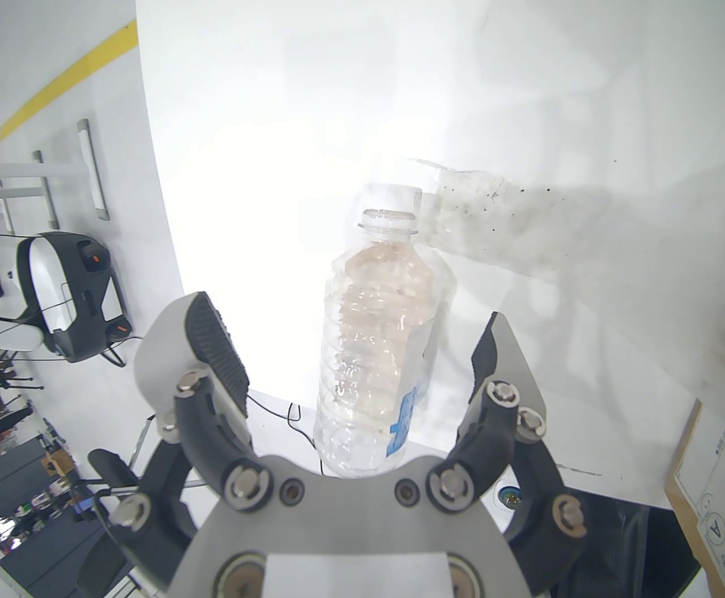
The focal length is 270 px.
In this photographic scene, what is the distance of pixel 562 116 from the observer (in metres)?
0.122

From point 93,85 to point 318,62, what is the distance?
67.57 inches

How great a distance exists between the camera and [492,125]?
13.5cm

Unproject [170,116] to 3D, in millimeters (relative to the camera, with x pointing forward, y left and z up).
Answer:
(217, 154, 157)

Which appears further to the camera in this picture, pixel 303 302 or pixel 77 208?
pixel 77 208

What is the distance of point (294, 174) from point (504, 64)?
0.136m

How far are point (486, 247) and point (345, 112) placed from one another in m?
0.118

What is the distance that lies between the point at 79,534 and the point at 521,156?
419.9 centimetres

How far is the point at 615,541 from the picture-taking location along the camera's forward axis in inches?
19.44

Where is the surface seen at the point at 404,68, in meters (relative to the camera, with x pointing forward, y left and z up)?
(0.142, -0.028, 0.128)

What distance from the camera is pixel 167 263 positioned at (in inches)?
48.97

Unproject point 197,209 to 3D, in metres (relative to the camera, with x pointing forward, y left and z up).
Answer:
(0.238, 0.139, 0.083)

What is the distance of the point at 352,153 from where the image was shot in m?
0.169

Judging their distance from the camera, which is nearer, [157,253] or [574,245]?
[574,245]

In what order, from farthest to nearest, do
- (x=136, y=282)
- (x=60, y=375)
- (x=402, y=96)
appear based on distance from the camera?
1. (x=60, y=375)
2. (x=136, y=282)
3. (x=402, y=96)

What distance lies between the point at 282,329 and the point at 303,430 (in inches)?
45.57

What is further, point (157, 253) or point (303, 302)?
point (157, 253)

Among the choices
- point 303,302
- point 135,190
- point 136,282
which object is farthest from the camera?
point 136,282

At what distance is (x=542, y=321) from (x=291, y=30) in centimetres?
23.4

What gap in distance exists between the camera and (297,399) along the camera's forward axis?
0.872ft

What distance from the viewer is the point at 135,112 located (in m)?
1.050

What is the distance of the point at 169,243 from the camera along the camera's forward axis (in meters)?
1.200

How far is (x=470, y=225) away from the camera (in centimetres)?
15.5
